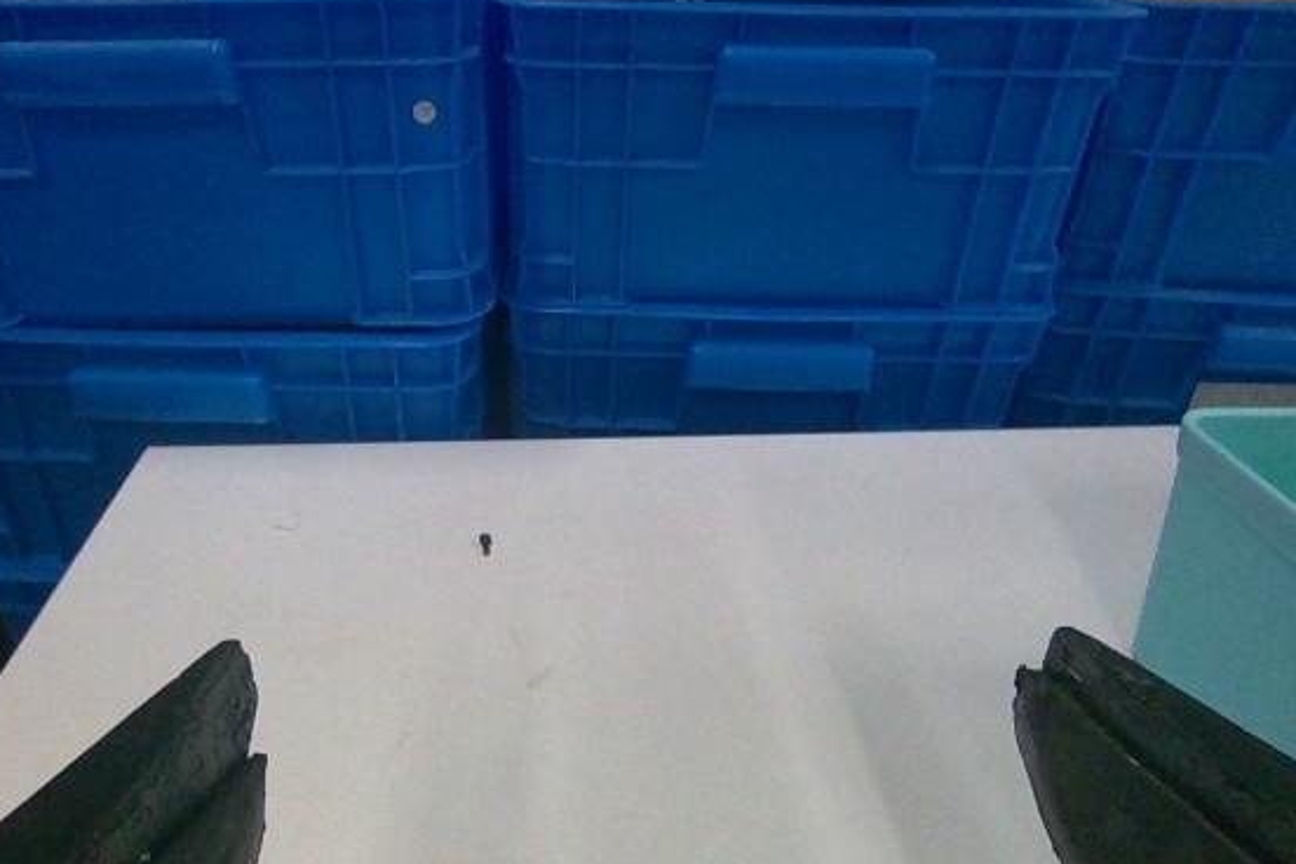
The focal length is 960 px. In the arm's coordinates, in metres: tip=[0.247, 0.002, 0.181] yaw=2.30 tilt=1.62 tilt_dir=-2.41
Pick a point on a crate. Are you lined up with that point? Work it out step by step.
Crate: pixel (165, 139)
Where the gripper would land if it went straight down: below the image
Gap right in the image ≈ -0.195 m
Gap up in the image ≈ 0.375 m
Image right, in the arm's axes = (cos(yaw), sin(yaw)) = (cos(2.30), sin(2.30)) = (-0.666, 0.746)
Image up, in the arm's axes = (-sin(yaw), cos(yaw)) = (-0.746, -0.666)
Move = gap right * image right + gap up * image up = -0.195 * (-0.666, 0.746) + 0.375 * (-0.746, -0.666) = (-0.150, -0.395) m
Target = tip + move = (0.247, 0.002) + (-0.150, -0.395) = (0.097, -0.393) m
Length of the move = sqrt((-0.150)^2 + (-0.395)^2) = 0.423 m
Lined up (within 0.02 m)? 0.423 >= 0.02, so no
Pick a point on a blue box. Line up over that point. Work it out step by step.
Blue box: pixel (635, 369)
Where the gripper would land if it went straight down: below the image
Gap right in the image ≈ 0.024 m
Gap up in the image ≈ 0.422 m
Image right, in the arm's axes = (cos(yaw), sin(yaw)) = (cos(2.30), sin(2.30)) = (-0.666, 0.746)
Image up, in the arm's axes = (-sin(yaw), cos(yaw)) = (-0.746, -0.666)
Move = gap right * image right + gap up * image up = 0.024 * (-0.666, 0.746) + 0.422 * (-0.746, -0.666) = (-0.331, -0.263) m
Target = tip + move = (0.247, 0.002) + (-0.331, -0.263) = (-0.084, -0.261) m
Length of the move = sqrt((-0.331)^2 + (-0.263)^2) = 0.423 m
Already lined up (within 0.02 m)? 0.423 >= 0.02, so no
